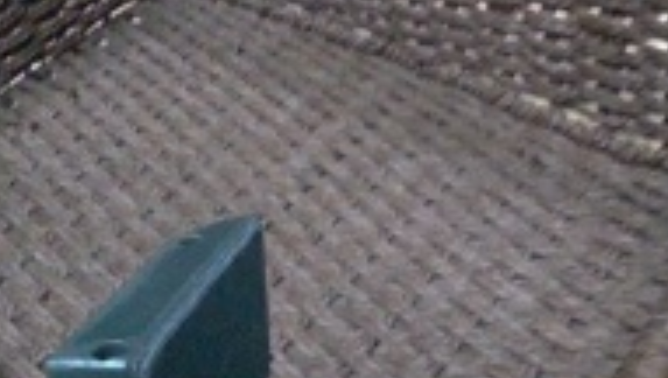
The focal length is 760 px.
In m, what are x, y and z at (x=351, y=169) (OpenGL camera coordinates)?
(0.008, 0.008, -0.320)

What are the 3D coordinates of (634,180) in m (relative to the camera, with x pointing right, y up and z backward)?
(0.114, 0.004, -0.276)

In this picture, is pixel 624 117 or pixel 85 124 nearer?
pixel 624 117

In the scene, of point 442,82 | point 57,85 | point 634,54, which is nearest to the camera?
point 634,54

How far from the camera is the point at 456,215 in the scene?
28.7cm

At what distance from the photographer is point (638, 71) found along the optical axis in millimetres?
267

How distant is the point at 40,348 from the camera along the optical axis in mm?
291

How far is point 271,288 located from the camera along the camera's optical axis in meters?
0.285

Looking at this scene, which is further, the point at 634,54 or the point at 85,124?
the point at 85,124

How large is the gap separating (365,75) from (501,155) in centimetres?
9.1

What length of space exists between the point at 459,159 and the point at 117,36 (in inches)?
8.88

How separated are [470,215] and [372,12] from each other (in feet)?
0.401

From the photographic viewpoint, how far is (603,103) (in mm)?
290

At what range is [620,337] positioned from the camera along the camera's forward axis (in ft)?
0.757

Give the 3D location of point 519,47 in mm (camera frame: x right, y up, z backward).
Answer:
(76, 58, -305)

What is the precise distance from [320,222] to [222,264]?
0.704ft

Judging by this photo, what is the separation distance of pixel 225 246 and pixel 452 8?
250 mm

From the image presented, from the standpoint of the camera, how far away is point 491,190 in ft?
0.958

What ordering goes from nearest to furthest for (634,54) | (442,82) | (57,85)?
1. (634,54)
2. (442,82)
3. (57,85)

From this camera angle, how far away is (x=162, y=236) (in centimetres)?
31.9

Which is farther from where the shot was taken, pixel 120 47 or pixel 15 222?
pixel 120 47

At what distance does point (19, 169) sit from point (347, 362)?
20.4 centimetres

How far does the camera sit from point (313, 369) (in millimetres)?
254
